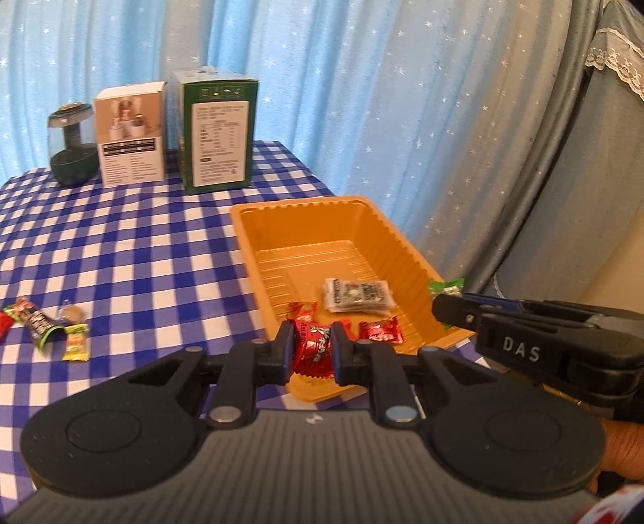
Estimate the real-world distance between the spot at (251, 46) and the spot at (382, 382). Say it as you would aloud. Thirty-one inches
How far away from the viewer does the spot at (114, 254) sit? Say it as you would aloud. Fourteen inches
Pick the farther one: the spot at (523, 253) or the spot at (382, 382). The spot at (523, 253)
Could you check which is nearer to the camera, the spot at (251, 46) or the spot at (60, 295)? The spot at (60, 295)
